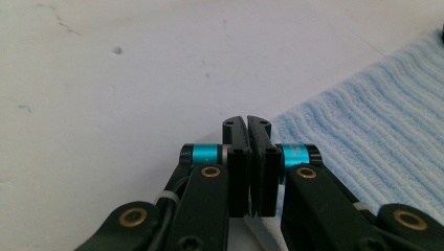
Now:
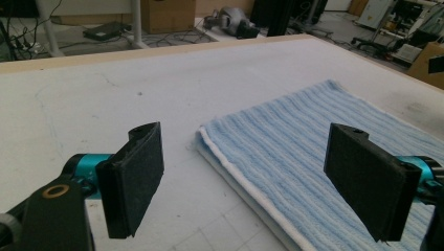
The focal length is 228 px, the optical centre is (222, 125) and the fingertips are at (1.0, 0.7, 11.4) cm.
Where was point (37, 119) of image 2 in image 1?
out of view
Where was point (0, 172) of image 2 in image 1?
out of view
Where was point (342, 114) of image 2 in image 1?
out of view
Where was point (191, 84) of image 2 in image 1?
[211, 30]
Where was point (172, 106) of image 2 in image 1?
[176, 78]
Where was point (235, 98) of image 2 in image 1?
[288, 64]
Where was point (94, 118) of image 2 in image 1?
[24, 112]
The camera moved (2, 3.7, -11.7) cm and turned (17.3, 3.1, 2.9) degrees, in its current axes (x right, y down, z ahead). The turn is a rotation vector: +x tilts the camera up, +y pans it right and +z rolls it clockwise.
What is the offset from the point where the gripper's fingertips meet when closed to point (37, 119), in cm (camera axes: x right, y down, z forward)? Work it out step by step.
In image 1: out of view, so can't triangulate
Estimated depth ≈ 20.4 cm
Right of the camera ≈ -16.7 cm
Down from the camera ≈ -0.5 cm
Offset = (right, down, depth) − fingertips = (-16.7, -0.5, 20.4) − (1.0, 0.7, 11.4) = (-17.7, -1.2, 9.0) cm
Between the fingers? no
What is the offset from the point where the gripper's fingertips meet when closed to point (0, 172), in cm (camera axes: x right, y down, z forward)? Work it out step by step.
In image 1: out of view, so can't triangulate
Estimated depth ≈ 16.0 cm
Right of the camera = (x − centre x) × depth / focal length = (0 − 222) × 16.0 / 228 = -15.6 cm
Down from the camera = (y − centre y) × depth / focal length = (172 − 125) × 16.0 / 228 = 3.3 cm
Offset = (right, down, depth) − fingertips = (-15.6, 3.3, 16.0) − (1.0, 0.7, 11.4) = (-16.6, 2.6, 4.6) cm
Between the fingers? no
